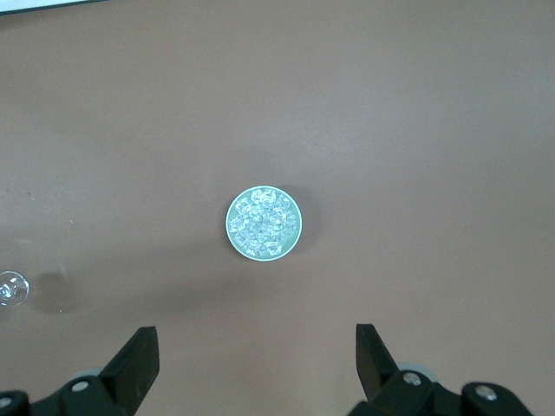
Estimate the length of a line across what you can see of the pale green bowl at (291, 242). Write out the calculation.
Actual size ≈ 13.5 cm
Edges: (237, 196), (290, 250)
Size in the image = √((290 − 237)² + (250 − 196)²) = 76 px
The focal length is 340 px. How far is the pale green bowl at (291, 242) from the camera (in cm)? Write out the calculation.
Depth = focal length × actual size ÷ size in the image = 340 × 13.5 ÷ 76 = 60.4 cm
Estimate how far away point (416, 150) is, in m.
0.638
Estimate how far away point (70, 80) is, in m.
0.619
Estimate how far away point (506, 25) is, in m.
0.621
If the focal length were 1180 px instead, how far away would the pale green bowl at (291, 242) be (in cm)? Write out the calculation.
Depth = focal length × actual size ÷ size in the image = 1180 × 13.5 ÷ 76 = 209.6 cm
